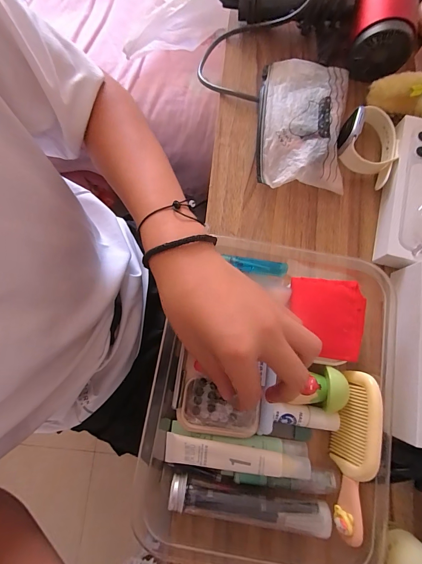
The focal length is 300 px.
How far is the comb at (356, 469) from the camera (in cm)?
26.0
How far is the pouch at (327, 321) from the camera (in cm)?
27.8
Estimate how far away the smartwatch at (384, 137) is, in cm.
33.0
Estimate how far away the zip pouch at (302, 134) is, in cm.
34.5
